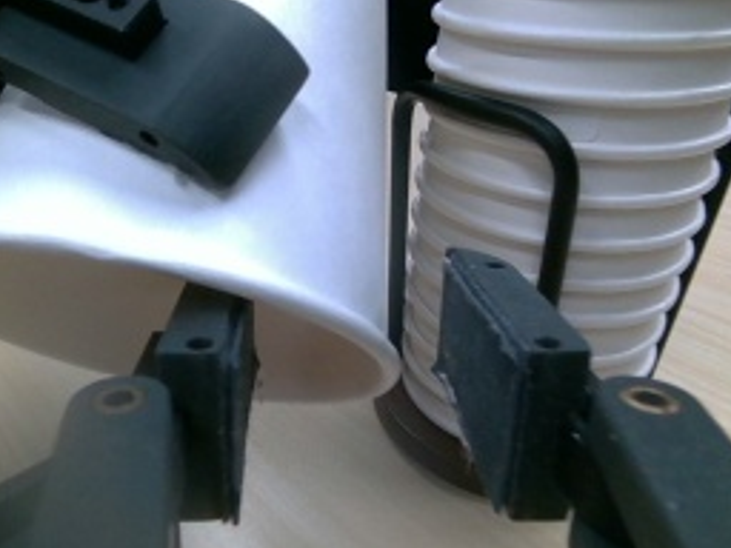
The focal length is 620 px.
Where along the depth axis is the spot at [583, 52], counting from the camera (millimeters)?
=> approximately 154 mm
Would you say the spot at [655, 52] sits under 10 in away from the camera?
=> yep
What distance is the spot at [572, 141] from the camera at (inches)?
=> approximately 6.5 in
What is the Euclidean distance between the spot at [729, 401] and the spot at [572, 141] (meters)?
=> approximately 0.164 m
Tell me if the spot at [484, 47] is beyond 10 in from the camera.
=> nope
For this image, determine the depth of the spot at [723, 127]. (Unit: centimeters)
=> approximately 17.8 cm
